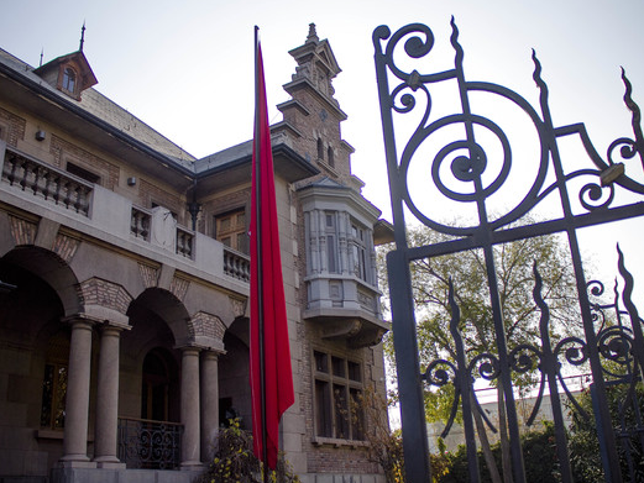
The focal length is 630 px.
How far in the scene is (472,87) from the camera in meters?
3.57

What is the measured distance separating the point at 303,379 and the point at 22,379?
6.69 m

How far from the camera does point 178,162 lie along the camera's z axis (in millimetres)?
17712

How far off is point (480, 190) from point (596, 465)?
15.1 m

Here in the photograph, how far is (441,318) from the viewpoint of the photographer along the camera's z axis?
1056 inches

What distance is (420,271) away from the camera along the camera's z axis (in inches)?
1092

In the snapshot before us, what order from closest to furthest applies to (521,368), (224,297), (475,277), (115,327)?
(521,368), (115,327), (224,297), (475,277)

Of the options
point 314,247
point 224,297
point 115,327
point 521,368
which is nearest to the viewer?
point 521,368

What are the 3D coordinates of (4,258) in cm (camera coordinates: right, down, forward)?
(-570, 31, 1119)

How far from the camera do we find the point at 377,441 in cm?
1680

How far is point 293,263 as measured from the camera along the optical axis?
56.5 feet

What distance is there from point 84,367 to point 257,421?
189 inches

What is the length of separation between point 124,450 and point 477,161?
1074 cm

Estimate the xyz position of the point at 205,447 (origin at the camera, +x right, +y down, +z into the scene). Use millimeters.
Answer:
(-2461, 4369, 13213)

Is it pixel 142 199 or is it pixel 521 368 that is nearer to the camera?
pixel 521 368

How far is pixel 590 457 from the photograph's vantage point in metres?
16.2

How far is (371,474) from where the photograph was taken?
1807 cm

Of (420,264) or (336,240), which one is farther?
(420,264)

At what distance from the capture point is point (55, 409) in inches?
512

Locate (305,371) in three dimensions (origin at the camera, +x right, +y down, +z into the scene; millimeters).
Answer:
(-423, 3397, 16415)

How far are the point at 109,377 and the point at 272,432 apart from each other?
5.63 m

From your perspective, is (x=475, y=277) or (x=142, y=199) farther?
(x=475, y=277)

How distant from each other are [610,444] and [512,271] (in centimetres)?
2405
